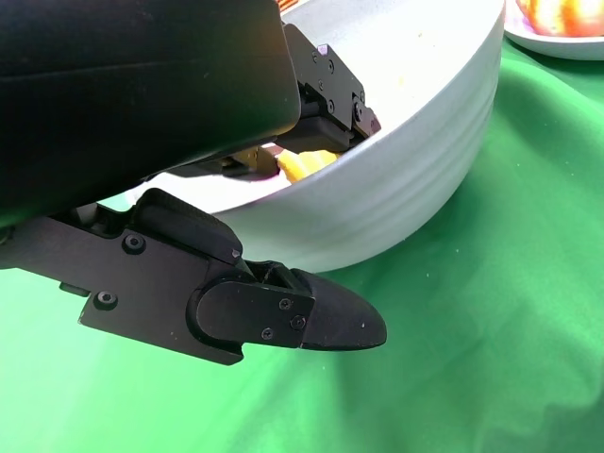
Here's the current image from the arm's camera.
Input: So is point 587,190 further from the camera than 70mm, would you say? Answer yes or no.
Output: Yes
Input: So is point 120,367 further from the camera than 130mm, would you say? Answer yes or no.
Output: Yes
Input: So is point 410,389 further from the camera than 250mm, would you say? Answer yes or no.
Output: No
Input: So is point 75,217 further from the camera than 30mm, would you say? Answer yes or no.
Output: Yes
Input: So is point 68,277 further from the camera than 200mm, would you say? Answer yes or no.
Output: No
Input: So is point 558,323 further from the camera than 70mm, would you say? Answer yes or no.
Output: Yes
